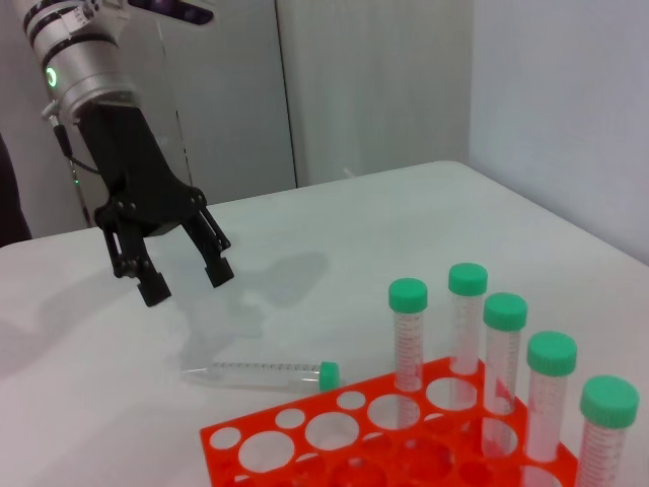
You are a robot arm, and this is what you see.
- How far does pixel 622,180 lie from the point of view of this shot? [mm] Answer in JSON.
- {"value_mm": 618}
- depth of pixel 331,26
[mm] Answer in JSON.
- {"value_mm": 1690}
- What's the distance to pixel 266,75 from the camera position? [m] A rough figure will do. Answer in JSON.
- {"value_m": 2.21}
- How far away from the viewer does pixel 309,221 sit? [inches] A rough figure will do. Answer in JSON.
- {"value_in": 29}
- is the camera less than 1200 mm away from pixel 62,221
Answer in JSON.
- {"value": false}
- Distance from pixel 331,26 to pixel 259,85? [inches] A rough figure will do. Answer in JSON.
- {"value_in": 23}
